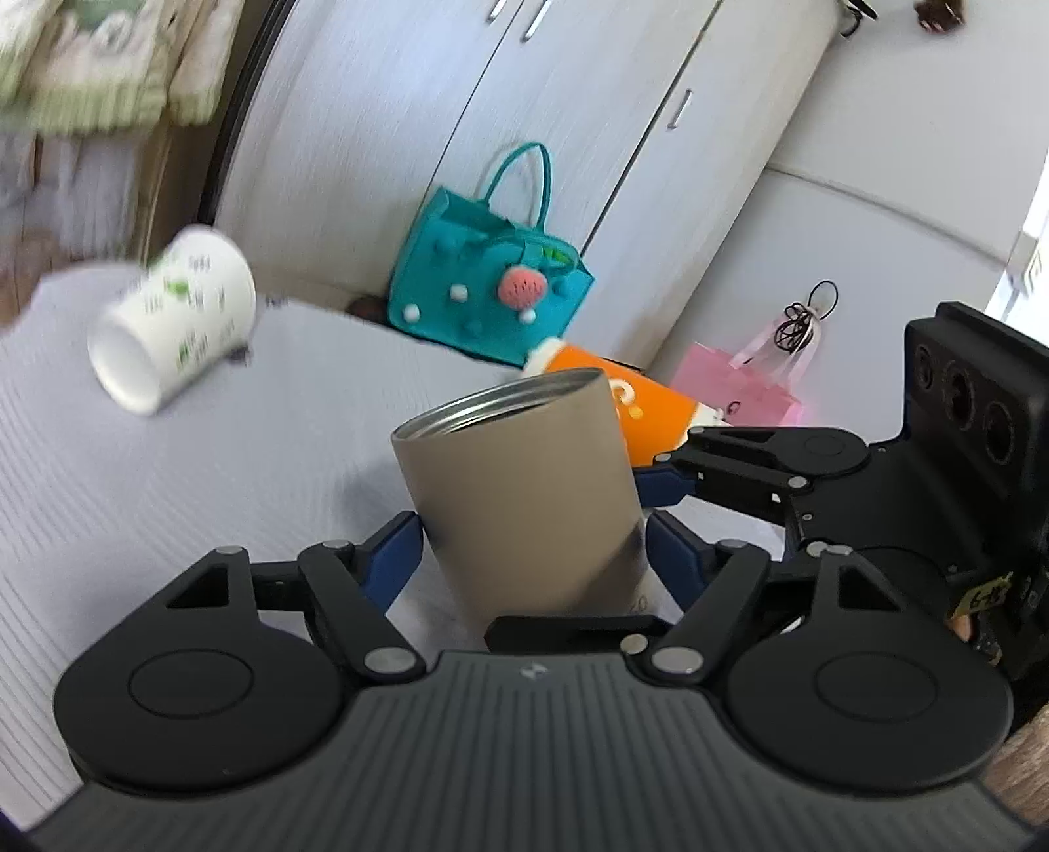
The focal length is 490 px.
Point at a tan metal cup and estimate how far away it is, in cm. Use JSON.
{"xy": [518, 477], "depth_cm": 12.4}
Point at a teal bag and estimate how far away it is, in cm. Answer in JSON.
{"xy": [486, 285], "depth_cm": 72.1}
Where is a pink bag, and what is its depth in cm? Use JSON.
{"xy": [752, 386], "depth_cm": 88.5}
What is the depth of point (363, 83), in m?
0.630
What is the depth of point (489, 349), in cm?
80.3
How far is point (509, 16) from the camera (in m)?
0.634
